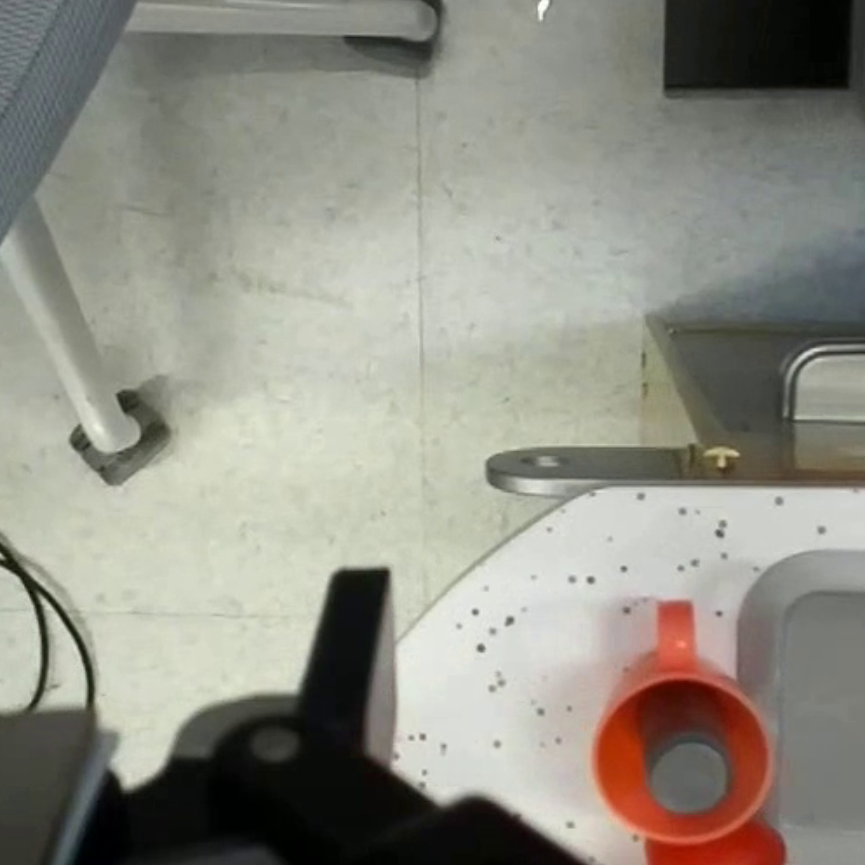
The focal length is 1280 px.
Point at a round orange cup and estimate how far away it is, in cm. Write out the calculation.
Pixel: (674, 690)
Edge pixels: (628, 672), (728, 833)
Apparent size = sqrt((728 - 628)**2 + (833 - 672)**2) = 190 px
Physical size ~ 6.4 cm
Depth = focal length * physical size / apparent size = 1280 * 6.4 / 190 = 43.1 cm
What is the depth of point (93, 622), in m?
1.12
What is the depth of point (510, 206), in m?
0.97
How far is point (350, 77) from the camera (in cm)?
96.2
